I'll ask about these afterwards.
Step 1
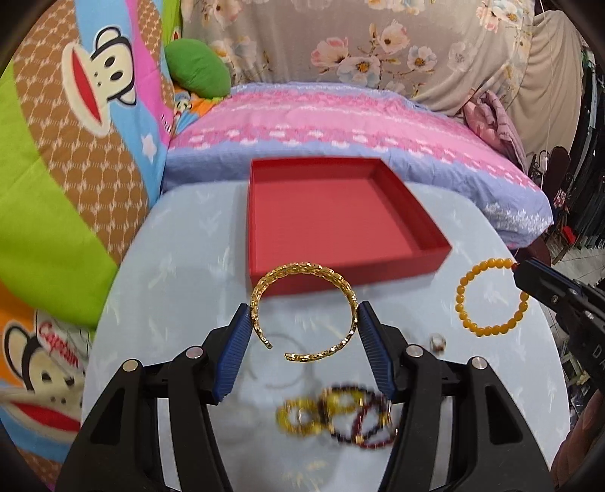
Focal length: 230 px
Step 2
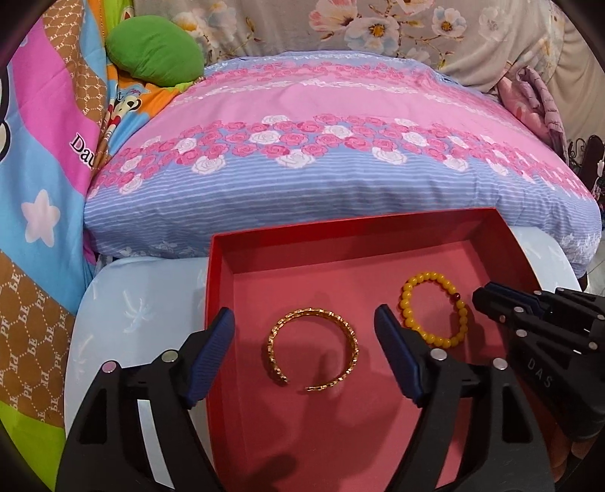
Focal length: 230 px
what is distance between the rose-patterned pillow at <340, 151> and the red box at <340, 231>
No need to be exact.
116 millimeters
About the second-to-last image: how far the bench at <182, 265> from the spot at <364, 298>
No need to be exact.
231 millimeters
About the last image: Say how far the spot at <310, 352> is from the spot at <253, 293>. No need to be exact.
62 millimeters
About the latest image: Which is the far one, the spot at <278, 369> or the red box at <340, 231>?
the red box at <340, 231>
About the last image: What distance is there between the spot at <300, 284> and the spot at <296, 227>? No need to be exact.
46 millimeters
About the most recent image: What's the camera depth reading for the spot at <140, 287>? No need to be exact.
180 millimeters
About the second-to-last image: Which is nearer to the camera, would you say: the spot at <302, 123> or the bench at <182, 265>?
the bench at <182, 265>
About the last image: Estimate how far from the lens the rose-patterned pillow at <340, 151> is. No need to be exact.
233 millimeters
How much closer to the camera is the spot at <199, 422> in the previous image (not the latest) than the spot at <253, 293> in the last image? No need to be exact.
127 millimeters
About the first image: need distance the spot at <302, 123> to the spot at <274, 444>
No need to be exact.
638 millimeters
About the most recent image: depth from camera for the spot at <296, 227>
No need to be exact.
155 millimeters
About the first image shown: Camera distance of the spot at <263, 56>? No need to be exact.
827 millimeters
